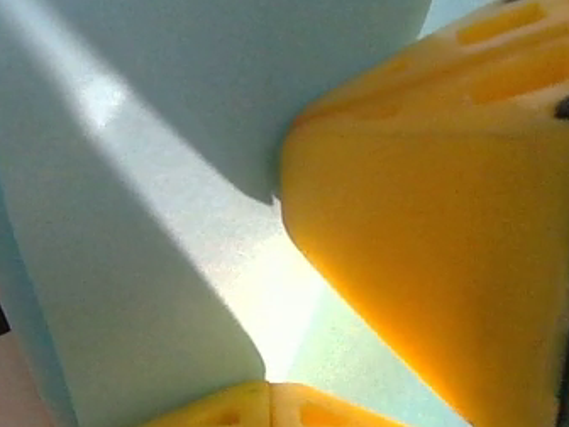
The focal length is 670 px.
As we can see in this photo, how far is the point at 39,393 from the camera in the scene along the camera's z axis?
78 millimetres

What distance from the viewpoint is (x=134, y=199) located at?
8.1cm

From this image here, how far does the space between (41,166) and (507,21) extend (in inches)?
2.28

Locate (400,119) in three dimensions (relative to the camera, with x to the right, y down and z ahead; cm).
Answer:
(1.1, -0.9, 6.6)

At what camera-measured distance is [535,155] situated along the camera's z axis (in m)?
0.052

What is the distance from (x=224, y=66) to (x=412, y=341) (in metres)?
0.041

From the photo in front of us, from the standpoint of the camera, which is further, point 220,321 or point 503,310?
point 220,321

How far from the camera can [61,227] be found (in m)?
0.077

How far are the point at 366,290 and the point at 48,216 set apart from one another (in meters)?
0.037

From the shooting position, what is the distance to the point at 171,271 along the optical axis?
8.5cm

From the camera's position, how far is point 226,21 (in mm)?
84

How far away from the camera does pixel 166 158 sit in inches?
3.25

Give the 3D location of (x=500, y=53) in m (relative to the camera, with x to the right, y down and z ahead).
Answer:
(0.023, -0.017, 0.072)

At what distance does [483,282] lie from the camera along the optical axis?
0.060 meters

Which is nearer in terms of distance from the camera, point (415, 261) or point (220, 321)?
point (415, 261)

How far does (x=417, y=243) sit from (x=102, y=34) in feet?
0.139

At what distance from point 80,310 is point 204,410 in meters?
0.019

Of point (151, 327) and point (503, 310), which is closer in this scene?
point (503, 310)

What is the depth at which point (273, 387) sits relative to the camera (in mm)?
90

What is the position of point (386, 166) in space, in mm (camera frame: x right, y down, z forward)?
(10, -5, 66)
